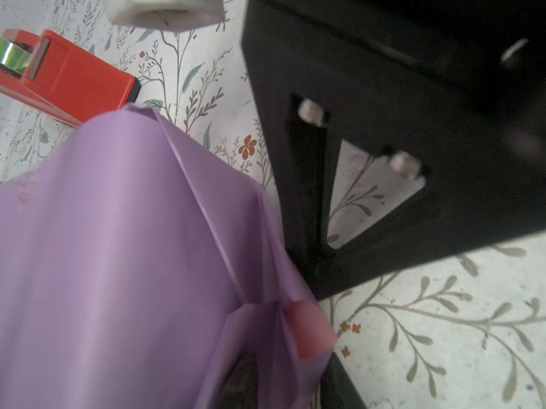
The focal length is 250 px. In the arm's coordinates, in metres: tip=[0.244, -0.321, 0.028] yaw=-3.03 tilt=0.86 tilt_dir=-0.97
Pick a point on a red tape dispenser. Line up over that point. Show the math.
Red tape dispenser: at (68, 78)
Going straight down, the gripper lands at: (316, 353)
Error right in the picture ≈ -0.182 m
Error up in the picture ≈ 0.180 m
Picture right, in the arm's axes = (cos(yaw), sin(yaw)) = (cos(-3.03), sin(-3.03)) = (-0.994, -0.111)
Picture up, in the arm's axes = (-sin(yaw), cos(yaw)) = (0.111, -0.994)
Move = error right · picture right + error up · picture up = -0.182 · (-0.994, -0.111) + 0.180 · (0.111, -0.994) = (0.201, -0.159) m
New position = tip + move = (0.244, -0.321) + (0.201, -0.159) = (0.445, -0.480) m
Distance to move = √(0.201² + (-0.159)²) = 0.256 m
Lined up already (within 0.02 m)? 0.256 ≥ 0.02, so no
